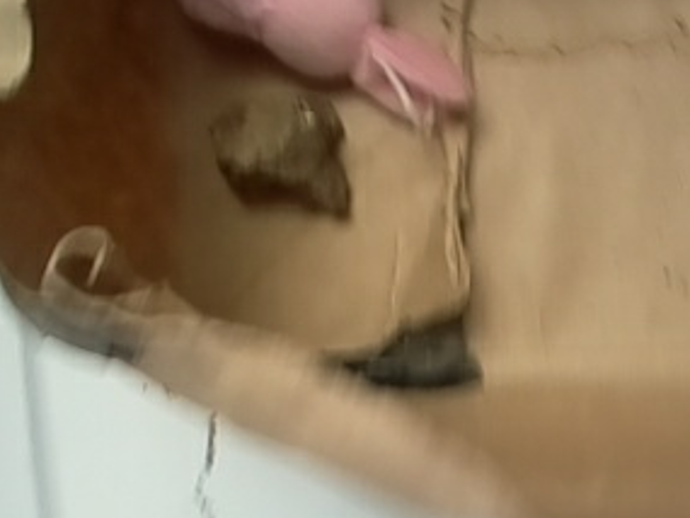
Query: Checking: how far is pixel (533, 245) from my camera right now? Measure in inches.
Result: 9.9
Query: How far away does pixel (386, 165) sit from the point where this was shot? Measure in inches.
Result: 10.2
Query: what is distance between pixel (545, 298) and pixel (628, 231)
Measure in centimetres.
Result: 3.4
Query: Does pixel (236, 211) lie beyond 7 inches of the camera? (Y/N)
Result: Y
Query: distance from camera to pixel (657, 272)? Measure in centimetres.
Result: 24.3
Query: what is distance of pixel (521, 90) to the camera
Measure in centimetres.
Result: 25.7
